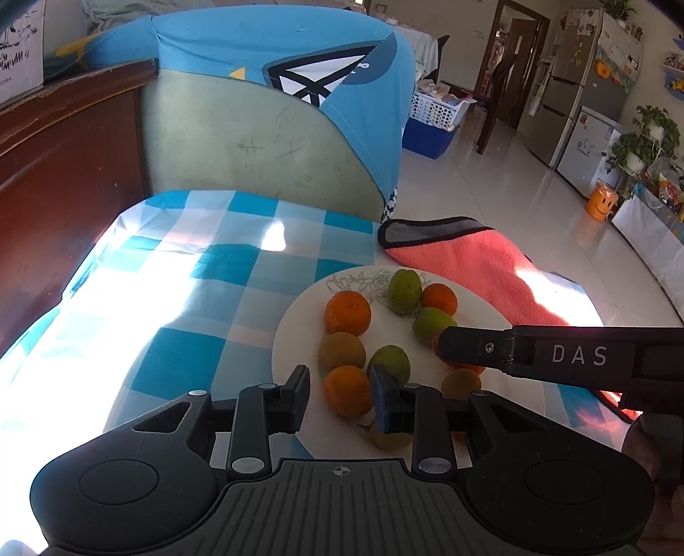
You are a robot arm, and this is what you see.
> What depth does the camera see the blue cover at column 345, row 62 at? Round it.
~25 cm.
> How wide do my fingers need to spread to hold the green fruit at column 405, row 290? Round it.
~3 cm.
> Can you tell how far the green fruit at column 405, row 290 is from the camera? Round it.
~25 cm.
